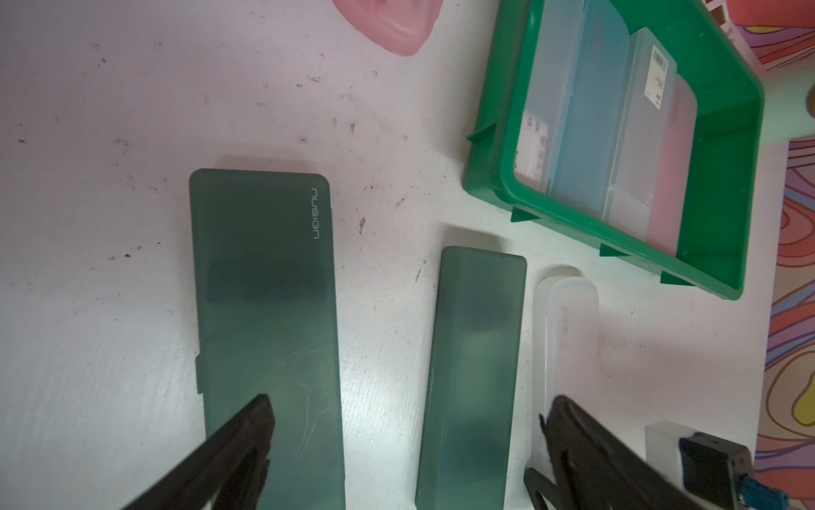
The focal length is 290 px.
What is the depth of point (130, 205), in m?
0.149
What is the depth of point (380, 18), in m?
0.189
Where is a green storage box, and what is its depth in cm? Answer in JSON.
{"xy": [709, 262], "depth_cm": 33.9}
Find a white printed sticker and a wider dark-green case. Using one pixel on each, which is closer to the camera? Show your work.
White printed sticker: at (658, 68), depth ≈ 30.0 cm
Wider dark-green case: at (261, 215), depth ≈ 15.2 cm
Depths: 15.2 < 30.0
Answer: wider dark-green case
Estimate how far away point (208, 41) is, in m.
0.162
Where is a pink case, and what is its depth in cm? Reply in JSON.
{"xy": [394, 22], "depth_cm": 19.1}
